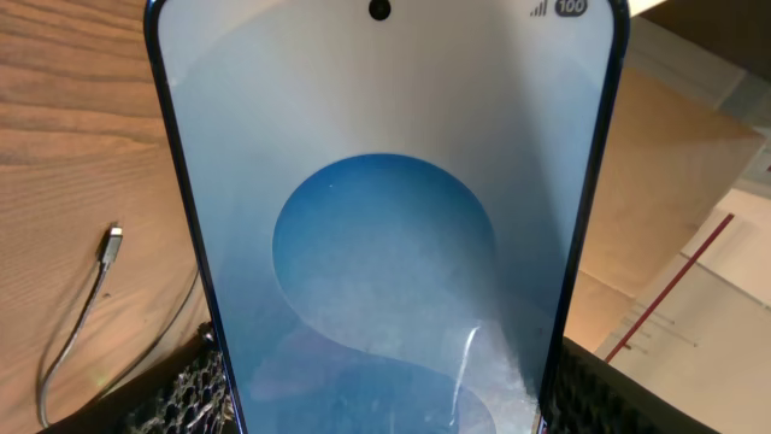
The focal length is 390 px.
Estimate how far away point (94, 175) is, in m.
0.259
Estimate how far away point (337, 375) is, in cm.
8.6
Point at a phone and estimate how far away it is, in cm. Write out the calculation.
Position in the image: (387, 124)
Edge pixels: (188, 217), (587, 217)
Apparent size = 587 - 188 = 399 px
Real size ≈ 7.3 cm
Distance = focal length * real size / apparent size = 390 * 7.3 / 399 = 7.1 cm
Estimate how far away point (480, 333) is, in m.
0.081
